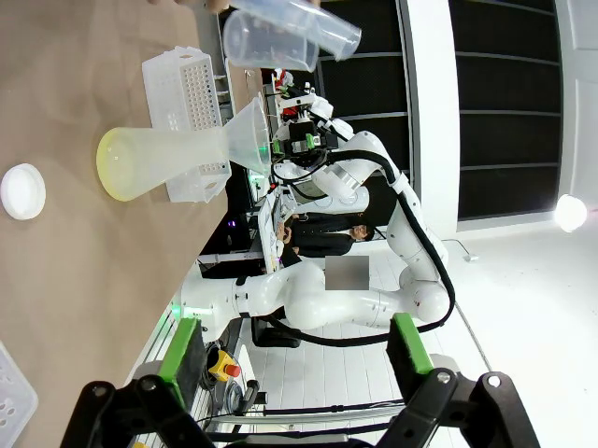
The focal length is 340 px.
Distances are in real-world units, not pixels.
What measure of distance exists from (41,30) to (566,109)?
583.1 centimetres

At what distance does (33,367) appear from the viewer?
0.747ft

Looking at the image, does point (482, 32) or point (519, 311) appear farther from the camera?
point (482, 32)

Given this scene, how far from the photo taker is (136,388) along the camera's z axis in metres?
0.090

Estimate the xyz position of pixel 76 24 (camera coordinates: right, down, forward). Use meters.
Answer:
(-0.283, -0.263, 0.308)

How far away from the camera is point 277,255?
229.1cm

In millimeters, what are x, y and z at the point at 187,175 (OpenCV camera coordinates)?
(-195, -96, 571)

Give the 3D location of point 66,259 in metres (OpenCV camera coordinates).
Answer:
(-0.252, 0.032, 0.309)

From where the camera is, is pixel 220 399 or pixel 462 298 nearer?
pixel 220 399

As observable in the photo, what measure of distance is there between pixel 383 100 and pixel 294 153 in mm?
3922

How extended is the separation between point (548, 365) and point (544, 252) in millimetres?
2011

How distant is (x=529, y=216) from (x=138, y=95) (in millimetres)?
5507

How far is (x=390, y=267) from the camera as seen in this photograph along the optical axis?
401.4 cm

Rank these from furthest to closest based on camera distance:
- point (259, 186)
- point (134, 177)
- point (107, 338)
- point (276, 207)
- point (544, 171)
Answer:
1. point (544, 171)
2. point (276, 207)
3. point (259, 186)
4. point (134, 177)
5. point (107, 338)

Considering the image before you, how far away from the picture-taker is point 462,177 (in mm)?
4288

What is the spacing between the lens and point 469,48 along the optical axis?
11.535 feet

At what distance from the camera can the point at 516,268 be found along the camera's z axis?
3.441 meters

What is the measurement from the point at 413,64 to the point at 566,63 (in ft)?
8.443

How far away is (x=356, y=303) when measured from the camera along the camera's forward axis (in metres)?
0.817

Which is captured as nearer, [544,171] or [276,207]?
[276,207]

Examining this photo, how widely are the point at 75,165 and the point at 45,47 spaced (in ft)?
0.488

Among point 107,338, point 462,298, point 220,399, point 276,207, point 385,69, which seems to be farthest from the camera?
point 385,69

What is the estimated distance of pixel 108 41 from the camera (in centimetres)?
38.9
